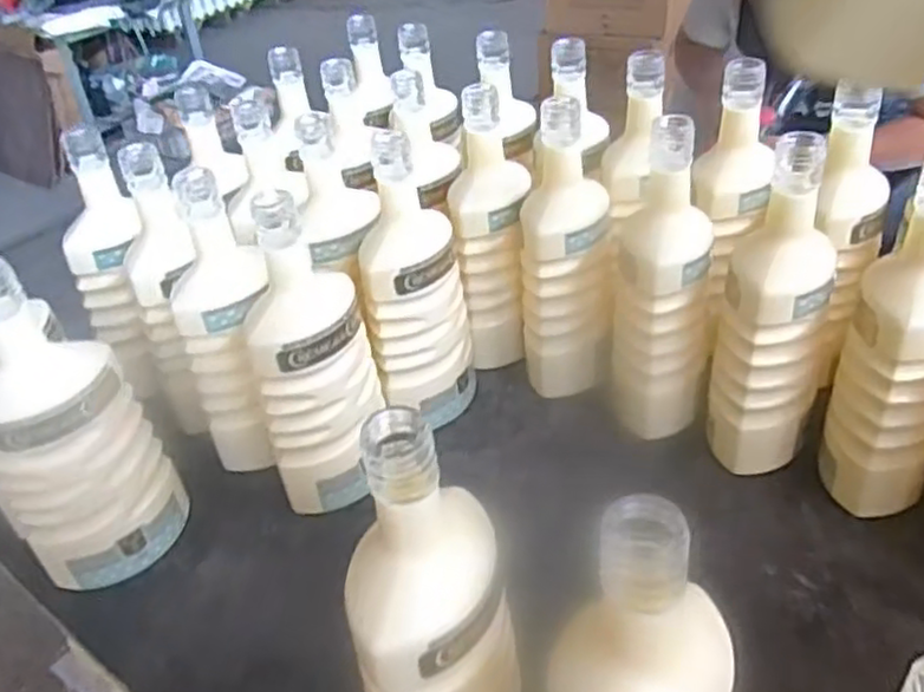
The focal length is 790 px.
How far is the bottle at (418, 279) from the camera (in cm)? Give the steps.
Edges: (384, 130), (435, 429)
True size ≈ 25.4 cm
Size in pixels = √((435 - 384)² + (429 - 130)²) = 303 px
Distance = focal length × true size / size in pixels = 790 × 25.4 / 303 = 66.2 cm
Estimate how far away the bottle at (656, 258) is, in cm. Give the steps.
Edges: (671, 115), (656, 440)
True size ≈ 25.2 cm
Size in pixels = √((671 - 656)² + (440 - 115)²) = 325 px
Distance = focal length × true size / size in pixels = 790 × 25.2 / 325 = 61.3 cm
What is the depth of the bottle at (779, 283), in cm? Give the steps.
Edges: (804, 132), (749, 476)
True size ≈ 25.2 cm
Size in pixels = √((804 - 749)² + (476 - 132)²) = 348 px
Distance = focal length × true size / size in pixels = 790 × 25.2 / 348 = 57.2 cm
